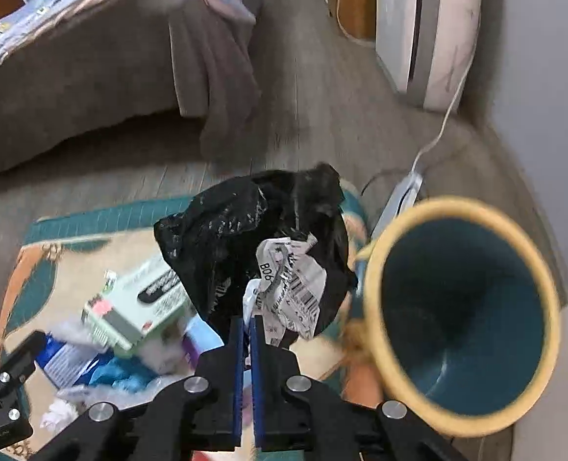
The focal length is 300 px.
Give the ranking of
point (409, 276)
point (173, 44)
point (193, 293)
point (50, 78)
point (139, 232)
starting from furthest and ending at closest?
point (50, 78)
point (173, 44)
point (409, 276)
point (139, 232)
point (193, 293)

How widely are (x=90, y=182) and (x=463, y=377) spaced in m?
1.034

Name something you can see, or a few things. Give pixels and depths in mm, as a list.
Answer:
- bin (461, 315): 414 mm
- crumpled white label (292, 291): 133 mm
- mat (64, 247): 347 mm
- black bag (251, 237): 144 mm

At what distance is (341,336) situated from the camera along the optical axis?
0.264 m

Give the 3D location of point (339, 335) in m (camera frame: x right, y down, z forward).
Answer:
(0.053, 0.096, 0.265)

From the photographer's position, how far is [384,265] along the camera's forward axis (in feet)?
0.923

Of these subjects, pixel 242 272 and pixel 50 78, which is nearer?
pixel 242 272

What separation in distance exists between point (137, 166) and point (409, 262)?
2.474 feet

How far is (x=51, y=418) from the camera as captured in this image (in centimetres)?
21.1

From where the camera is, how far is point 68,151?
0.884 m

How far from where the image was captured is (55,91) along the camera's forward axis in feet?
1.974

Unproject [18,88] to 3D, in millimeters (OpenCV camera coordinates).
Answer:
(-770, -462, 563)

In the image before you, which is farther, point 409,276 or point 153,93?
point 153,93

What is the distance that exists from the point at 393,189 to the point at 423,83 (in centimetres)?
43.5

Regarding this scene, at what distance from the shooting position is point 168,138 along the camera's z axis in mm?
844

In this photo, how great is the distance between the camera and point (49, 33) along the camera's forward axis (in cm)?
47.4

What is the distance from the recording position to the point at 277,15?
1.563 meters

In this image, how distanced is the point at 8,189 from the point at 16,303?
925 mm
